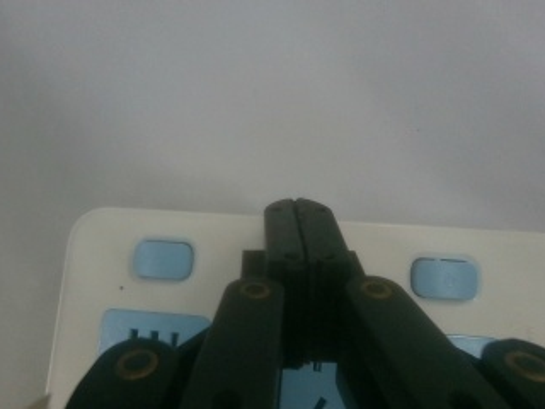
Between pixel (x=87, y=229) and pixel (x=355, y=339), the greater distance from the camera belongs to pixel (x=87, y=229).
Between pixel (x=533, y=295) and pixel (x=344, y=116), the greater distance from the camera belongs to pixel (x=344, y=116).
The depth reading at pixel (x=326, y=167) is 15 centimetres.
